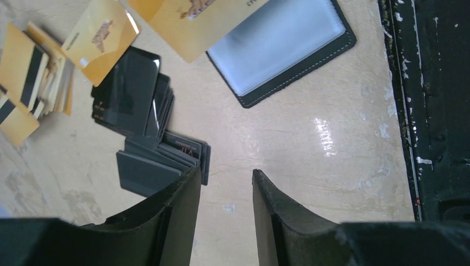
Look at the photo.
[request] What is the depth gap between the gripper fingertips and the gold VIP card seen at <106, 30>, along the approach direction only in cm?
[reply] 15.2 centimeters
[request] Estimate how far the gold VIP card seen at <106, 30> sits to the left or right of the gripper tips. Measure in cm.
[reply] 12.2 centimeters to the left
